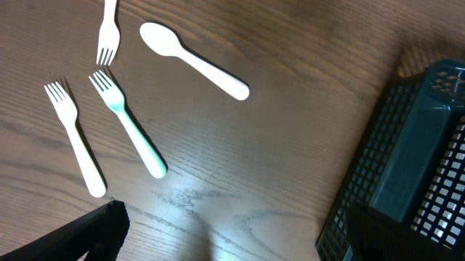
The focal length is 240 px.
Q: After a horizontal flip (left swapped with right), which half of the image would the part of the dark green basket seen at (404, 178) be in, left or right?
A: left
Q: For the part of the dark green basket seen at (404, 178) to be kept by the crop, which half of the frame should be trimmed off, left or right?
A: left
